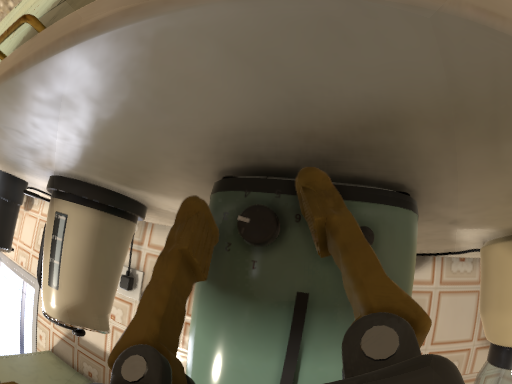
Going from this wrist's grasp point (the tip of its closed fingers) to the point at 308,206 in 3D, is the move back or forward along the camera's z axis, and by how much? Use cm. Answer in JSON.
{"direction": "back", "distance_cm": 2.9}

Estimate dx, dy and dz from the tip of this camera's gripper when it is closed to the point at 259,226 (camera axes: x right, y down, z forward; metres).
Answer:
(0.002, 0.011, 0.004)

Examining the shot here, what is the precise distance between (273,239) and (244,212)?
0.022m

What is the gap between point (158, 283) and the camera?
0.290 ft

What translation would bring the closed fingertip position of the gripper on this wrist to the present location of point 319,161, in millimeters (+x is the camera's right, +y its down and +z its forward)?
(36, -25, 4)

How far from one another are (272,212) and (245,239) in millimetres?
21

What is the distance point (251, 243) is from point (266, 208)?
0.069 ft

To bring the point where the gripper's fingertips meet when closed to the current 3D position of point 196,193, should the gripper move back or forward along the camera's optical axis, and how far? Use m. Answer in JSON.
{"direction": "forward", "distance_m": 0.121}

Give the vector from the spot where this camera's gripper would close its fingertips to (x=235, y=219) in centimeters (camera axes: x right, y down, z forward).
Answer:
(-1.2, 0.9, 2.1)

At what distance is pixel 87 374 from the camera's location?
561 millimetres

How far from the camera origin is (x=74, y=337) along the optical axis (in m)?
0.609

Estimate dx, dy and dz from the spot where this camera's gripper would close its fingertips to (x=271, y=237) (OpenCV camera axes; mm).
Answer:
(9, 17, 2)

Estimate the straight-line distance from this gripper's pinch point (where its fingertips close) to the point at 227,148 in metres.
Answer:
0.037

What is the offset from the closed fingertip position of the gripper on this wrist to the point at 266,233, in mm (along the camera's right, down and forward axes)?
(6, 14, 2)

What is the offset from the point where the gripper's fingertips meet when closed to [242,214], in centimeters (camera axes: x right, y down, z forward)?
(-0.7, 0.5, 0.8)

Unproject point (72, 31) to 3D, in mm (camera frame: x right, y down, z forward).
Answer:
(-69, -61, 66)

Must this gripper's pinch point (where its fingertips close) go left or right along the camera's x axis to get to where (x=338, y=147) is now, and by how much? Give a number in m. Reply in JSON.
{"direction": "right", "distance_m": 0.041}

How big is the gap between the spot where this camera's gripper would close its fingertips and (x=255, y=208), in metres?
0.007

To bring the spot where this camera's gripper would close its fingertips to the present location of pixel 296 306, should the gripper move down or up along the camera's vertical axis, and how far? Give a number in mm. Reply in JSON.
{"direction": "down", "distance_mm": 55}

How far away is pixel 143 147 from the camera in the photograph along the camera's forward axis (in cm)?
15.9
